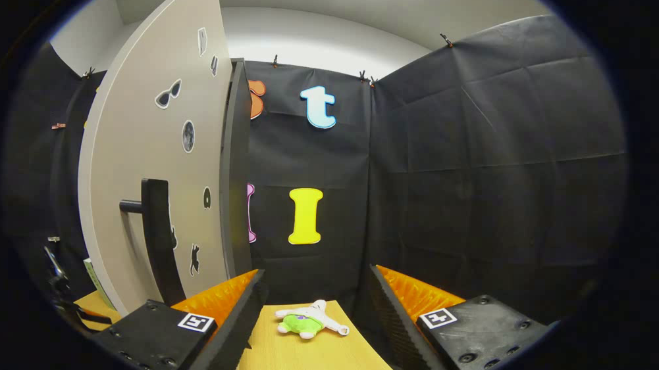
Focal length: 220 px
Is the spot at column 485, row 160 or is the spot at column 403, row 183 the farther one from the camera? spot at column 403, row 183
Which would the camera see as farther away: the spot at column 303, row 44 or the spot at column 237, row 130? spot at column 303, row 44
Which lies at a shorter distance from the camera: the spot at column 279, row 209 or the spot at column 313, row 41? spot at column 279, row 209
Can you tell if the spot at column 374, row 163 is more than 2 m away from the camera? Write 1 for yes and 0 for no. 0
